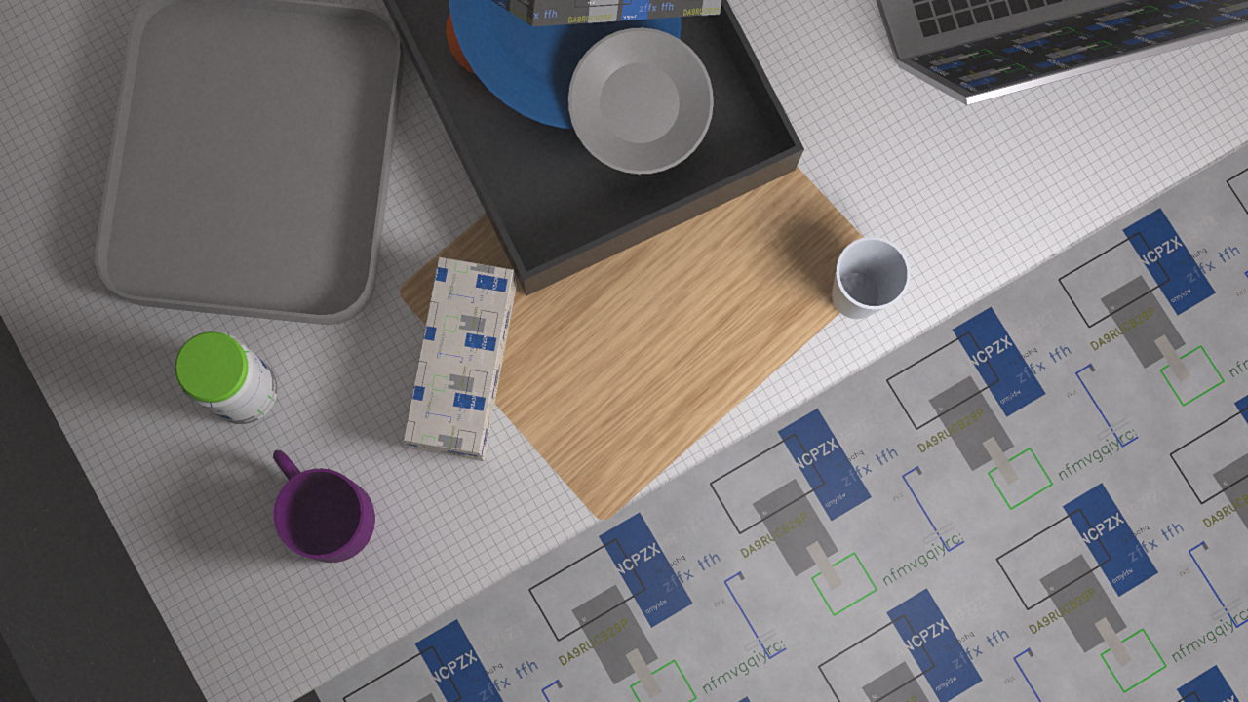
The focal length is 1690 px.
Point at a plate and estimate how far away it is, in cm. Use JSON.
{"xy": [641, 100], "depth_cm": 165.6}
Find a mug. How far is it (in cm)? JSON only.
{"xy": [322, 513], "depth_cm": 163.8}
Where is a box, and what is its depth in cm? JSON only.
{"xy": [460, 359], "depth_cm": 159.8}
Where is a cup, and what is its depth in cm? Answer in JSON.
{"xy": [870, 277], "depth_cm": 168.8}
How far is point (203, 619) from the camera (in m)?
1.623
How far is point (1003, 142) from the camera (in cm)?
172.1
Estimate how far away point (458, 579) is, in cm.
163.4
